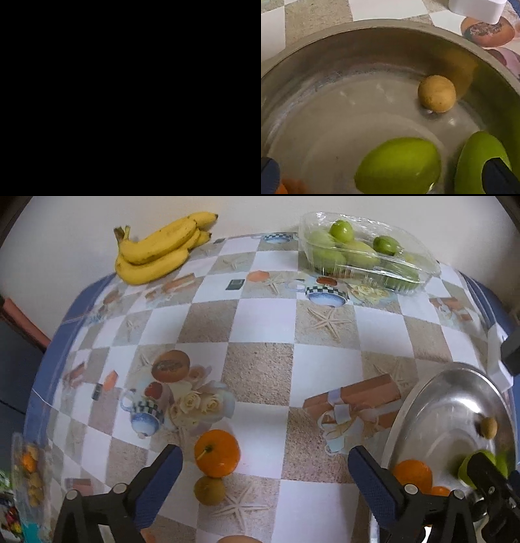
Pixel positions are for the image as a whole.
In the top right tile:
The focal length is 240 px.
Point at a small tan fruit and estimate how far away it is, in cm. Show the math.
Location: (435, 94)
Opposite edges: (437, 74), (437, 114)
Apparent span = 114 - 74 = 40 px
True span: about 2.6 cm
Distance from the camera = focal length * true span / apparent span = 240 * 2.6 / 40 = 15.6 cm
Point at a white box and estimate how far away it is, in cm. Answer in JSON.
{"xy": [478, 1], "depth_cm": 18.0}
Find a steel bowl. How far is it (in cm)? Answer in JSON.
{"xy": [317, 53], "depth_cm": 17.1}
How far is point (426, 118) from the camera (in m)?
0.17
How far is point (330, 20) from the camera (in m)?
0.21
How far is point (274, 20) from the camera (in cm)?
22.2
